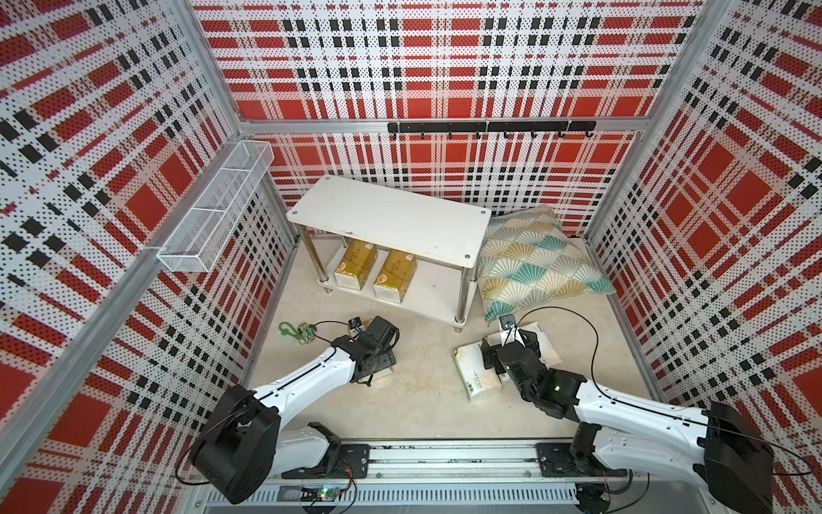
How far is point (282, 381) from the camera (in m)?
0.490
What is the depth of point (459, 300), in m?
0.831
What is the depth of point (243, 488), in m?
0.410
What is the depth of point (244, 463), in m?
0.404
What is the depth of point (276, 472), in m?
0.515
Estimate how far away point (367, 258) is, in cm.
100.2
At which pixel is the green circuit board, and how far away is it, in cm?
(305, 493), 73.3 cm
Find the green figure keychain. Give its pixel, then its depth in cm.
(305, 333), 95.3 cm
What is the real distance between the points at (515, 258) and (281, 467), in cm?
75.0
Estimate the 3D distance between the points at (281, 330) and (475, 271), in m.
0.633
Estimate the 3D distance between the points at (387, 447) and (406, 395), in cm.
13.1
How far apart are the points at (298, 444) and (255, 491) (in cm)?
11.2
